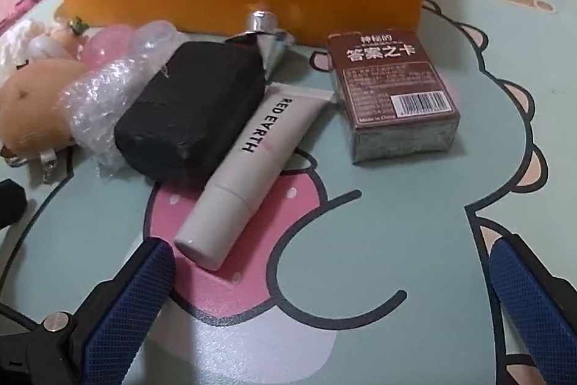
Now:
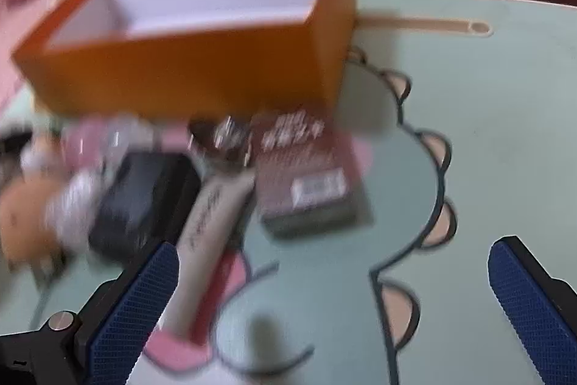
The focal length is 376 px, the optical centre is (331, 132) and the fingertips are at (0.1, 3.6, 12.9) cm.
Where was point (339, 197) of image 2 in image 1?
[447, 114]
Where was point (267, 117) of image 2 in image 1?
[348, 35]
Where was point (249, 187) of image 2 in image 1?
[322, 104]
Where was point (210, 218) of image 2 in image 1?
[275, 129]
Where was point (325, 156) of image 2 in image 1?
[422, 77]
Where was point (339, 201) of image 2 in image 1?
[445, 120]
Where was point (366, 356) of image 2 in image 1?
[467, 302]
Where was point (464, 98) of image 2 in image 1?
[536, 60]
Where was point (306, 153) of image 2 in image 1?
[401, 70]
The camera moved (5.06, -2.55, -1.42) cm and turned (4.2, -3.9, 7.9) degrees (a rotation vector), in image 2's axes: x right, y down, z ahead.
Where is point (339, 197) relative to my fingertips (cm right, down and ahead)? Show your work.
Match in image 1: (447, 114)
Lens distortion: small
Without the rotation = (447, 114) rotated by (-4.2, 3.9, -7.9) degrees = (474, 124)
Shift in x = 474 - 339 = 135 px
Pixels from centre = 474 - 331 = 143 px
Depth = (focal length * move right - pixels from centre * move ahead) / shift = (376 * 5.06 - 143 * (-1.42)) / 135 = (1902.56 - (-203.06)) / 135 = 2105.62 / 135 = 15.6 cm
Right of the camera = (x - centre x) * depth / focal length = (339 - 331) * 15.6 / 376 = 0.3 cm
Down from the camera = (y - centre y) * depth / focal length = (197 - 132) * 15.6 / 376 = 2.7 cm
Offset = (right, down, depth) - fingertips = (0.3, 2.7, 15.6) - (0.1, 3.6, 12.9) = (0.2, -0.9, 2.7) cm
If I closed now, would that point be between the fingertips? no
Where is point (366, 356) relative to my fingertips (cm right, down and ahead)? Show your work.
Match in image 1: (467, 302)
Lens distortion: too large to triangulate
Depth by eye ≈ 11.8 cm
Right of the camera ≈ 1.2 cm
Down from the camera ≈ 8.0 cm
Offset = (right, down, depth) - fingertips = (1.2, 8.0, 11.8) - (0.1, 3.6, 12.9) = (1.1, 4.4, -1.1) cm
If I closed now, would that point be between the fingertips? no
